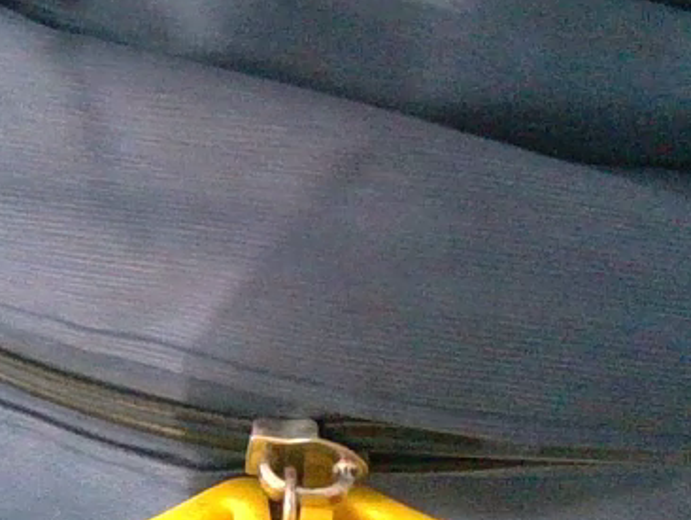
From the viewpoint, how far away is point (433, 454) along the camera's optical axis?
9.7cm

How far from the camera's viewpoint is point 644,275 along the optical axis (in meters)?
0.089

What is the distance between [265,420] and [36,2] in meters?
0.060

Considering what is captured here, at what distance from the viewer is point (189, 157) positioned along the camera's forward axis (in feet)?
0.278

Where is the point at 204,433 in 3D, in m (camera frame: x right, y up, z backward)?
(-0.018, -0.022, -0.093)

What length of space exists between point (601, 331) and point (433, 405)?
0.068 ft

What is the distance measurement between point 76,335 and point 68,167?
21 mm

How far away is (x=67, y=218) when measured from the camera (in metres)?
0.086

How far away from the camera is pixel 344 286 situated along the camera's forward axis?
85mm

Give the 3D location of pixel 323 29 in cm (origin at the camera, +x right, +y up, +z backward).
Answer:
(-0.3, 3.0, -9.5)

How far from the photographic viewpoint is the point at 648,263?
8.9cm

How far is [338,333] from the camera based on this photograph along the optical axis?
0.085 m

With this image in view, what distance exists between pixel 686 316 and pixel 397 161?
0.038 metres

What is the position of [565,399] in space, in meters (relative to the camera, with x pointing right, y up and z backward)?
(0.025, -0.016, -0.089)

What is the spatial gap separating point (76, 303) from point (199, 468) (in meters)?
0.027

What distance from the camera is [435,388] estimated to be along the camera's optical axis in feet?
0.285

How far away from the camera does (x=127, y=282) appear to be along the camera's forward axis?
0.283 ft

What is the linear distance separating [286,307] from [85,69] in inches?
1.47
